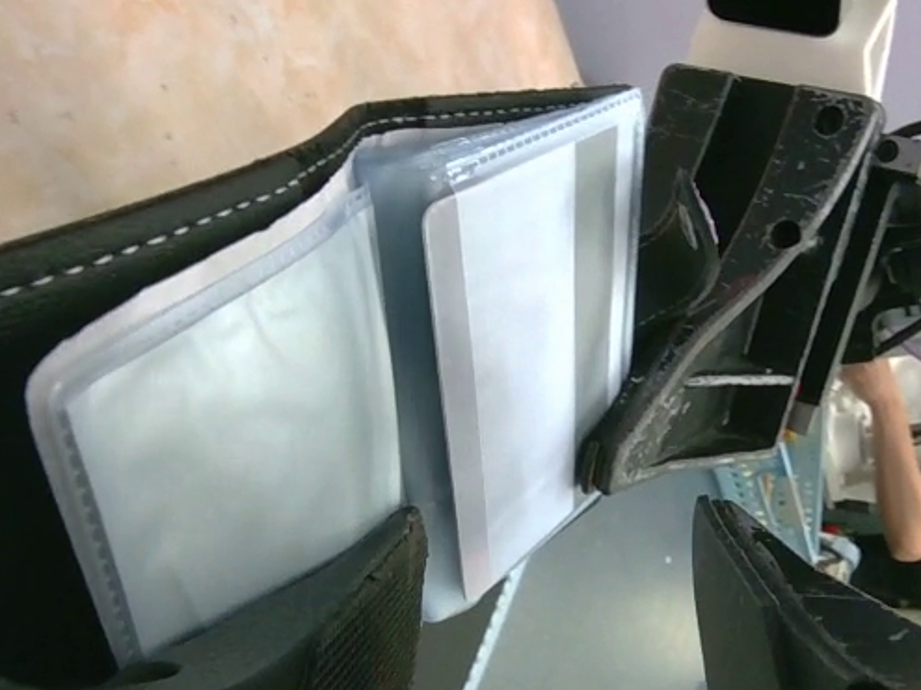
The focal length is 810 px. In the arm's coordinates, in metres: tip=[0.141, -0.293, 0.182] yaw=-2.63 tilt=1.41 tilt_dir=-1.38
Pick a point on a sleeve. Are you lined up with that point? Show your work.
Sleeve: pixel (233, 434)
Where the gripper would land if lowered vertically: (504, 526)
Gap right in the image ≈ -0.068 m
Gap up in the image ≈ -0.002 m
Image right, in the arm's axes = (cos(yaw), sin(yaw)) = (cos(-2.63), sin(-2.63)) = (-0.872, -0.490)
Image up, in the arm's axes = (-sin(yaw), cos(yaw)) = (0.490, -0.872)
Move = gap right × image right + gap up × image up = -0.068 × (-0.872, -0.490) + (-0.002) × (0.490, -0.872) = (0.058, 0.035) m
New position = tip + move = (0.141, -0.293) + (0.058, 0.035) = (0.199, -0.258) m
Distance to move = √(0.058² + 0.035²) = 0.068 m
Lined up (within 0.02 m)? 0.068 ≥ 0.02, so no
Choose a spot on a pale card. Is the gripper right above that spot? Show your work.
Pale card: pixel (531, 320)
Where the gripper would land if lowered vertically: (504, 526)
Gap right in the image ≈ -0.020 m (measured parallel to the ground, though from here the point appears right of the landing spot)
Gap up in the image ≈ 0.031 m
Image right, in the arm's axes = (cos(yaw), sin(yaw)) = (cos(-2.63), sin(-2.63)) = (-0.872, -0.490)
Image up, in the arm's axes = (-sin(yaw), cos(yaw)) = (0.490, -0.872)
Move = gap right × image right + gap up × image up = -0.020 × (-0.872, -0.490) + 0.031 × (0.490, -0.872) = (0.033, -0.017) m
New position = tip + move = (0.141, -0.293) + (0.033, -0.017) = (0.174, -0.310) m
Distance to move = √(0.033² + (-0.017)²) = 0.037 m
Lined up (within 0.02 m)? 0.037 ≥ 0.02, so no
